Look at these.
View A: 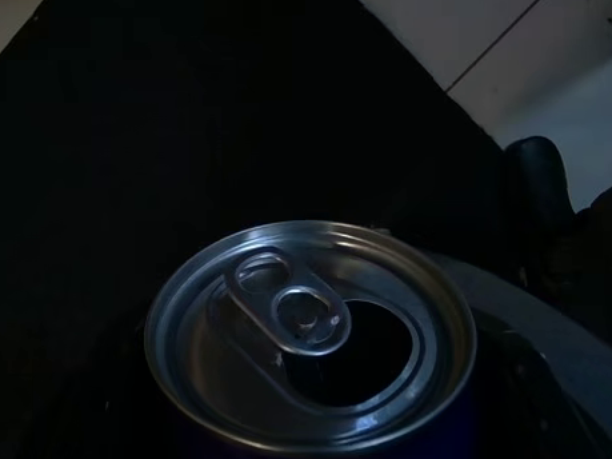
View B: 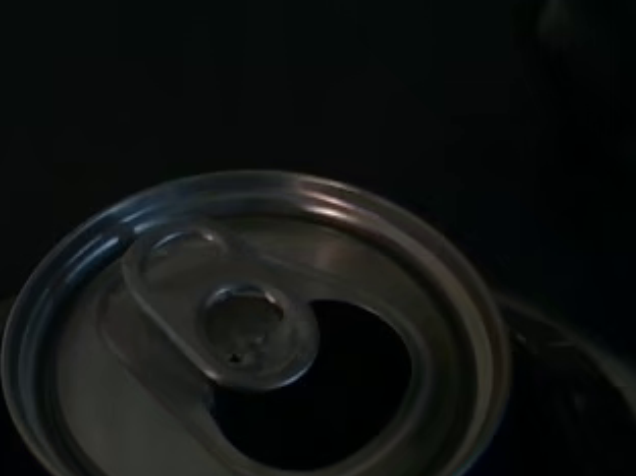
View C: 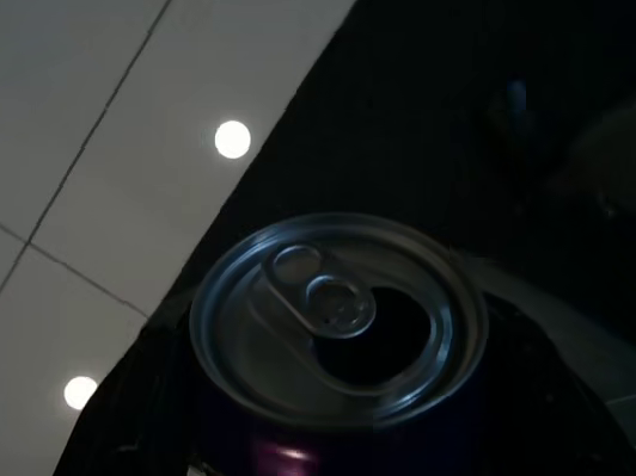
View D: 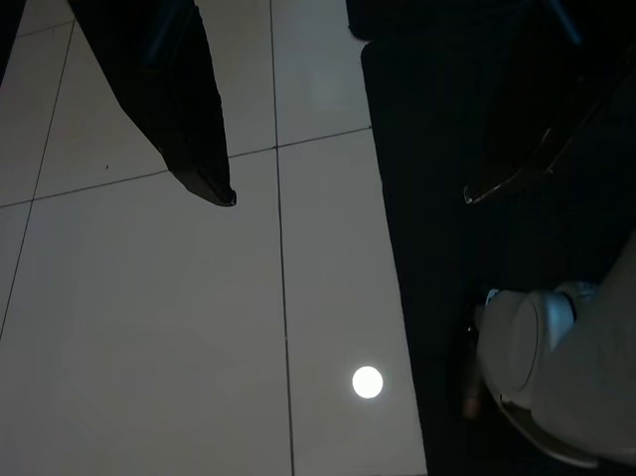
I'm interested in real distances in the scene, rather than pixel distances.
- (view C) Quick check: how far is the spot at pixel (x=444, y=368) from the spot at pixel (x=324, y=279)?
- Roughly 25 mm.
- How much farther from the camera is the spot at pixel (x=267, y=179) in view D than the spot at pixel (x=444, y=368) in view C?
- 401 mm.
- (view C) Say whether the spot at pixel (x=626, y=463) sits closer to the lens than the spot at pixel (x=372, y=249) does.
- Yes.
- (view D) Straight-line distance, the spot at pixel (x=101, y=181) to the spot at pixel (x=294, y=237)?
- Roughly 328 mm.
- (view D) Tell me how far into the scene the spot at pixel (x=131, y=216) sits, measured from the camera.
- Roughly 522 mm.
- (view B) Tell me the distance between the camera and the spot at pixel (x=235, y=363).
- Roughly 76 mm.
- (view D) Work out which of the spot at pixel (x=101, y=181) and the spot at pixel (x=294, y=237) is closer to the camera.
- The spot at pixel (x=294, y=237).
